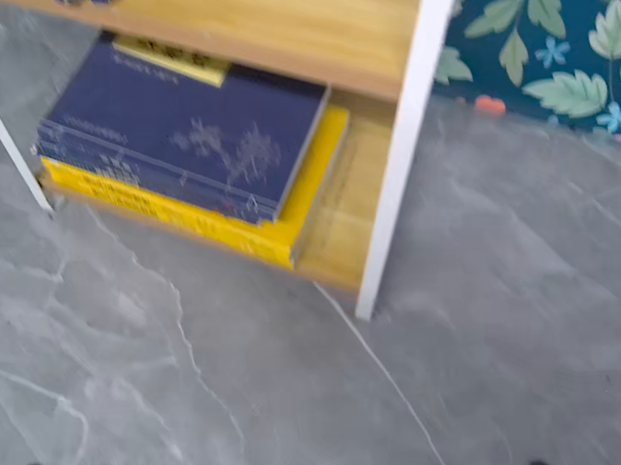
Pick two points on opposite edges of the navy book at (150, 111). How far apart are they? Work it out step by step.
Actual size ≈ 18.5 cm
Edge pixels: (68, 85), (301, 159)
Apparent size = √((301 − 68)² + (159 − 85)²) = 244 px
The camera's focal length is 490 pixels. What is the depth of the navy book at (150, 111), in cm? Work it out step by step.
Distance = focal length × actual size / apparent size = 490 × 18.5 / 244 = 37.2 cm
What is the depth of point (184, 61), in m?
0.390
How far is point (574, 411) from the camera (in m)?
0.348
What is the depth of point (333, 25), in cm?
24.8
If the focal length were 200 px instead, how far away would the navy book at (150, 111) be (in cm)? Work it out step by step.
Distance = focal length × actual size / apparent size = 200 × 18.5 / 244 = 15.2 cm
